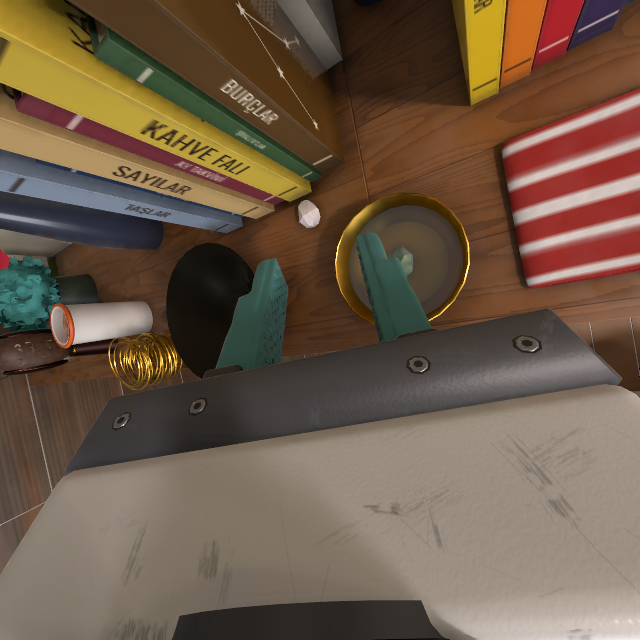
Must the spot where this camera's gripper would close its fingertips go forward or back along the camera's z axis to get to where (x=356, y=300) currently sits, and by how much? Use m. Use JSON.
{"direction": "forward", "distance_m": 0.220}

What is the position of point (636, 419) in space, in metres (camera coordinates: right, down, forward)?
(0.045, 0.014, 0.041)

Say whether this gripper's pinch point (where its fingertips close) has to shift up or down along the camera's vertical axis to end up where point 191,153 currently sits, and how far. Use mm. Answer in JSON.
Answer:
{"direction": "up", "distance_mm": 130}

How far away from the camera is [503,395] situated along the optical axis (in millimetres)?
50

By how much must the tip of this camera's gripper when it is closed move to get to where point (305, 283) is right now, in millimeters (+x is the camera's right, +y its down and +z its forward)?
(-22, -27, 292)

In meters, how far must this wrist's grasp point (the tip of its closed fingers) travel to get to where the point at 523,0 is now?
0.253

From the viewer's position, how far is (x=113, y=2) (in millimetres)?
160

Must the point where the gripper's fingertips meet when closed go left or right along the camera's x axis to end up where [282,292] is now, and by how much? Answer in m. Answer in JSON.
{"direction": "left", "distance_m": 0.019}

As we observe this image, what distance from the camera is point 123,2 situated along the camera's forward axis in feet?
0.529

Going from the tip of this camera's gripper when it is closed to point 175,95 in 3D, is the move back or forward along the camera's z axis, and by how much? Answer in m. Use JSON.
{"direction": "forward", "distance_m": 0.073}

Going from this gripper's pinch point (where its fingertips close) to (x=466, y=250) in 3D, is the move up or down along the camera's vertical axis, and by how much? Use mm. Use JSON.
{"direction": "up", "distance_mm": 40}

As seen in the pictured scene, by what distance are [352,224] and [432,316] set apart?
14.2 cm

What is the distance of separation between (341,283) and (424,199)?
0.130 metres

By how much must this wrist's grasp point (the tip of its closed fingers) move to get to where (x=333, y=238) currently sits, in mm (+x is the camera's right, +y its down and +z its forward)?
(19, -87, 260)

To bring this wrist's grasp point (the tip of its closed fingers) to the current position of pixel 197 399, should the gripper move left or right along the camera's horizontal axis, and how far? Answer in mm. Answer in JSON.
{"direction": "left", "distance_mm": 29}

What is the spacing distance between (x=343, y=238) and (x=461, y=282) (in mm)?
143

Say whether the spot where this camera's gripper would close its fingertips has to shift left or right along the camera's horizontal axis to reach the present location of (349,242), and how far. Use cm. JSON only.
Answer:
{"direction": "right", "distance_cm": 3.7}

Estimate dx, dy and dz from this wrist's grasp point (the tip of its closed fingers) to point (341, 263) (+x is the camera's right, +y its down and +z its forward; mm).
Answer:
(27, -42, 216)

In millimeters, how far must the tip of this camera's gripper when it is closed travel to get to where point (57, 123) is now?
241

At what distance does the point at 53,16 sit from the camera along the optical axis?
169 mm
